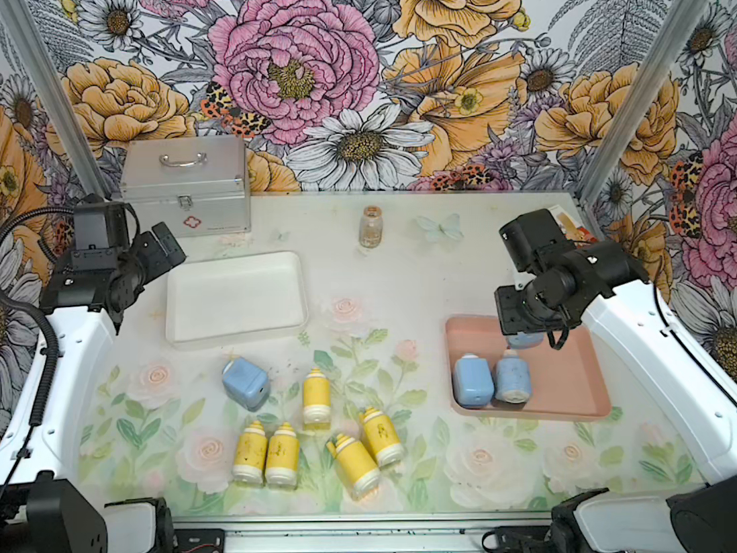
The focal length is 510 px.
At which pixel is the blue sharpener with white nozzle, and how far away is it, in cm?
(513, 379), 84.9 cm
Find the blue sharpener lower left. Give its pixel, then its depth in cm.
(246, 383), 85.3 cm
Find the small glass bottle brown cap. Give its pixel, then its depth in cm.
(370, 231), 112.3 cm
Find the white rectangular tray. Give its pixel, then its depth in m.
(212, 301), 1.037 m
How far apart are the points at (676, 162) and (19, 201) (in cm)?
123.8
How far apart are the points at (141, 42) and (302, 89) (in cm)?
32.2
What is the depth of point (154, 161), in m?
1.08
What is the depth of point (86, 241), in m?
0.60
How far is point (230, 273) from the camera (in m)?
1.08
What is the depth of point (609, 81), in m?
1.05
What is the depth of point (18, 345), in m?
0.94
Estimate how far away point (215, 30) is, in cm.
95.9
